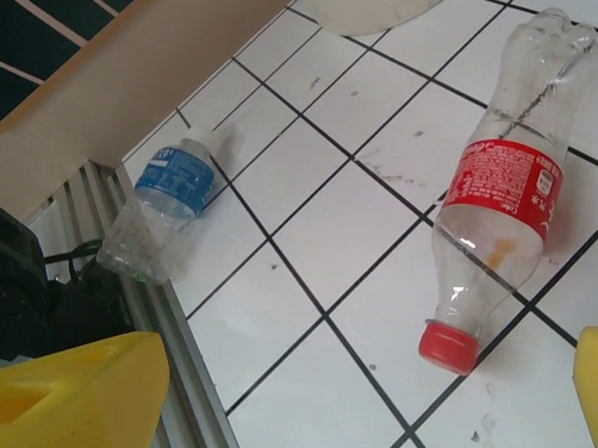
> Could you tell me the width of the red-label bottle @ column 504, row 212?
5.8 cm
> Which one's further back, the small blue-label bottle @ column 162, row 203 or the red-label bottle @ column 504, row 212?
the small blue-label bottle
